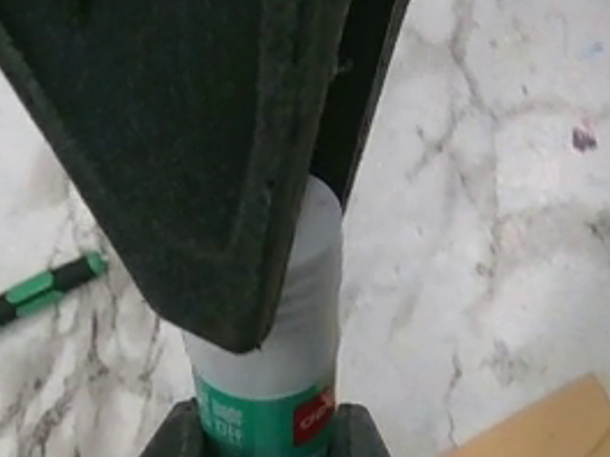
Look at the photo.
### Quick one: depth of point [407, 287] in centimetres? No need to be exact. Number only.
33

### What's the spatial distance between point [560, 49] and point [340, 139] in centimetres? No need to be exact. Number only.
26

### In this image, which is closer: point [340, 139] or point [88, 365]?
point [340, 139]

